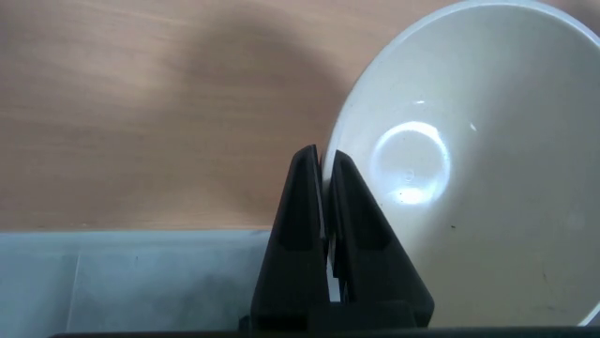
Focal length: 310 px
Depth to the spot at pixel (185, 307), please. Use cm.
Its depth is about 83.7 cm.

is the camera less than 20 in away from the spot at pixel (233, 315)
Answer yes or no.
no

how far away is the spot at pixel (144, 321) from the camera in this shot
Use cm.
Close to 79.7 cm.

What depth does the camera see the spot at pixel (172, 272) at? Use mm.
It's 847 mm away.

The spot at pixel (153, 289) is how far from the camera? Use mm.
821 mm.

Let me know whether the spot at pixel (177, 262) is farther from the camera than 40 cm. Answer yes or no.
yes

